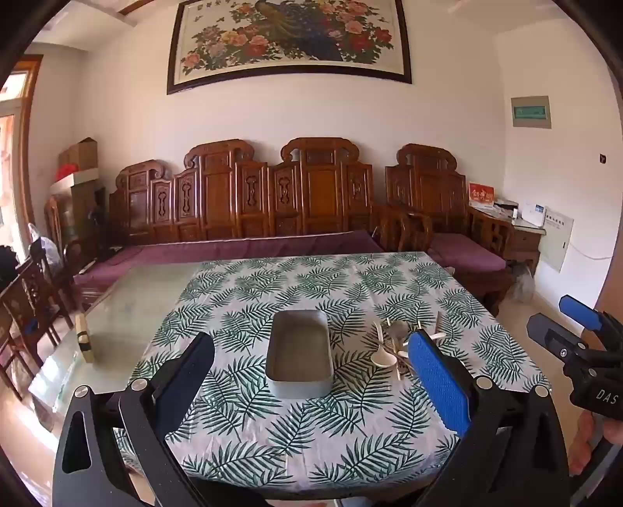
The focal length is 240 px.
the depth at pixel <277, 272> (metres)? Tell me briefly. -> The distance between the lens and pixel <277, 272> is 0.842 metres.
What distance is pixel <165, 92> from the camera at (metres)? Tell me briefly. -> From the viewpoint of this photo, pixel <165, 92> is 1.201 metres away.
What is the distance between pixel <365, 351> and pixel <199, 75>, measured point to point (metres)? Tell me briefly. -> Going straight from pixel <365, 351> to pixel <199, 75> covers 1.936 metres.
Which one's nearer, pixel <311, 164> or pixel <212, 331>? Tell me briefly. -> Between pixel <311, 164> and pixel <212, 331>, the one closer to the camera is pixel <212, 331>.
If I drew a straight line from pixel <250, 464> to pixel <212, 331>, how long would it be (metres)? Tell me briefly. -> The straight-line distance between pixel <250, 464> and pixel <212, 331> is 0.360 metres.
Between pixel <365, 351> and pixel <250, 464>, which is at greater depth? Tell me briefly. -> Of pixel <365, 351> and pixel <250, 464>, the more remote from the camera is pixel <365, 351>.
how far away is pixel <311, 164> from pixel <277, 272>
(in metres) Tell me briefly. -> Measured point to point, pixel <277, 272> and pixel <311, 164> are 0.955 metres apart.
